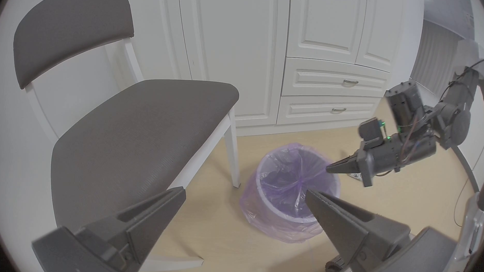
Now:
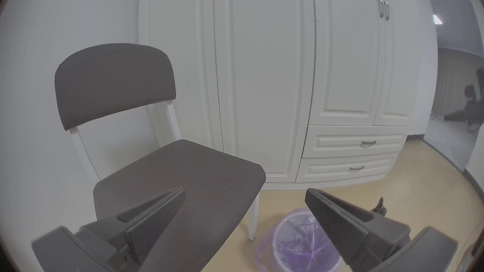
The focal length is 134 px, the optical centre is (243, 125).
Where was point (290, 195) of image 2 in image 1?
[273, 139]
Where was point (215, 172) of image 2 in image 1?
[178, 95]
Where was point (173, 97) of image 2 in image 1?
[132, 34]
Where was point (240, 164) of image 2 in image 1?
[208, 85]
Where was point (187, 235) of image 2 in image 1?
[134, 161]
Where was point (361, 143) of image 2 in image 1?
[343, 82]
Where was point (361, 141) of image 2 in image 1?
[342, 80]
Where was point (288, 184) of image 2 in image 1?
[269, 127]
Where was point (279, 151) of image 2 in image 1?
[256, 88]
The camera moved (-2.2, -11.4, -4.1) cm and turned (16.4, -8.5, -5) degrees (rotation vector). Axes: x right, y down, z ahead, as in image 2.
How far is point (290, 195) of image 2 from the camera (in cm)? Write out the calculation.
Match in image 1: (273, 139)
Lens distortion: too large to triangulate
Depth by eye ≈ 72.2 cm
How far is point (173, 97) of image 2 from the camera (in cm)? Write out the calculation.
Match in image 1: (132, 34)
Lens distortion: too large to triangulate
Depth by eye ≈ 46.0 cm
